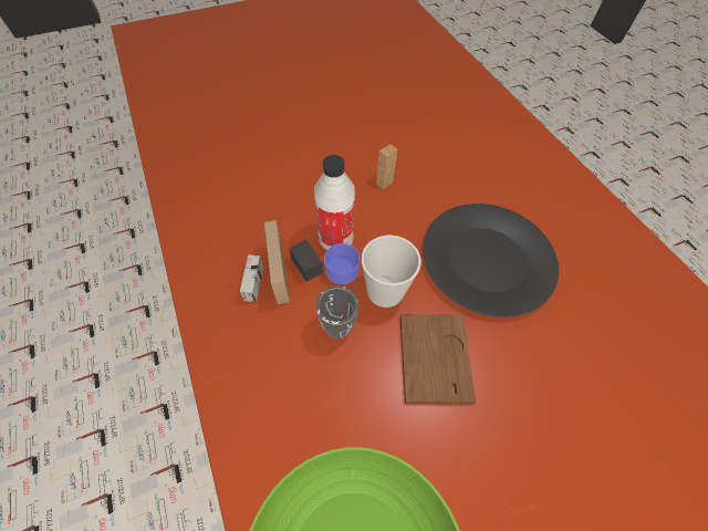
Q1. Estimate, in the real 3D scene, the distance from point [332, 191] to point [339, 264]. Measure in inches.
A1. 6

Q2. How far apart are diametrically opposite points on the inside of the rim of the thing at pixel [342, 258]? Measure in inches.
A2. 2

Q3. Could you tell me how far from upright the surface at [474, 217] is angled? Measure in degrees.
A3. 77

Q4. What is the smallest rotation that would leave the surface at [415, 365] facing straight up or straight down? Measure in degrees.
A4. 0

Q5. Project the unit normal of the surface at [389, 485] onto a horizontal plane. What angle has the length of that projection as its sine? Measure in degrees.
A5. 38

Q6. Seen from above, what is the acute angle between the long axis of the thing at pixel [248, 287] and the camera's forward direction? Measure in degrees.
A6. 1

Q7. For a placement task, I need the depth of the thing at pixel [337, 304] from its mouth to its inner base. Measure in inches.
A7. 3

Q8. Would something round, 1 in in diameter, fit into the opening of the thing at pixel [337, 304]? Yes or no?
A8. yes

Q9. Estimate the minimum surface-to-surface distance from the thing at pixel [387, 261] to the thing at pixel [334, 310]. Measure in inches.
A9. 1

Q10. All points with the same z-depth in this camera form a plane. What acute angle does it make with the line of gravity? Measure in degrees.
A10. 58

